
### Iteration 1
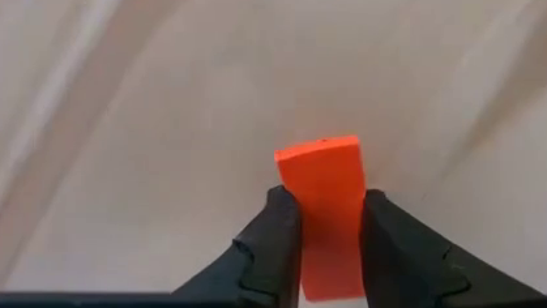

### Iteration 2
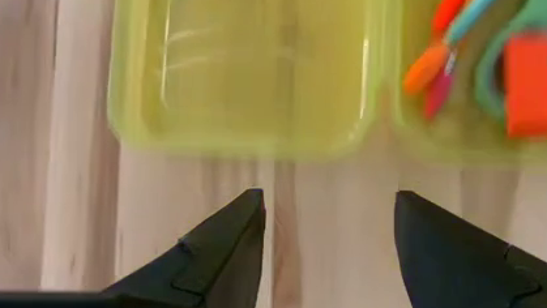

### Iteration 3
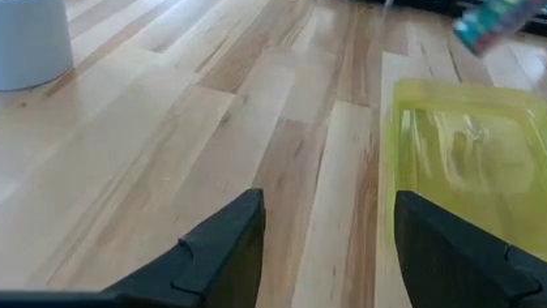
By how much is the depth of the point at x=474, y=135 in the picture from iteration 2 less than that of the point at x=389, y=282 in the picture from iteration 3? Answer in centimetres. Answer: 3.7 centimetres.
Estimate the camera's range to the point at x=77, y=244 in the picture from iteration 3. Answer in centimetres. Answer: 23.3 centimetres.
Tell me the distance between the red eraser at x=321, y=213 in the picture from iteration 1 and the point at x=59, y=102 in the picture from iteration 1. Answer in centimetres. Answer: 7.9 centimetres.
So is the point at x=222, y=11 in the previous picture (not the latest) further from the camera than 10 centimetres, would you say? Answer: Yep.
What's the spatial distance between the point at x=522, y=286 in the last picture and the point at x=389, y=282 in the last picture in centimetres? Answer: 18.6 centimetres.
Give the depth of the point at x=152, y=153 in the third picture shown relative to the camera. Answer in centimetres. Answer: 30.0 centimetres.
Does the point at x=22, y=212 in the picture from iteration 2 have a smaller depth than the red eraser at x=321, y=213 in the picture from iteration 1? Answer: Nope.
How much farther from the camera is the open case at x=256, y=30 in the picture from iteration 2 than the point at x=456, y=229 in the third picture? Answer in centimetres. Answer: 14.4 centimetres.
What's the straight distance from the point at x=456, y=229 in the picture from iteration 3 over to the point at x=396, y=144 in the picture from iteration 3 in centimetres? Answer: 27.0 centimetres.
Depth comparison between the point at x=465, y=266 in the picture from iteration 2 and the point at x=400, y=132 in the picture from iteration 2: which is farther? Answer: The point at x=400, y=132 in the picture from iteration 2.
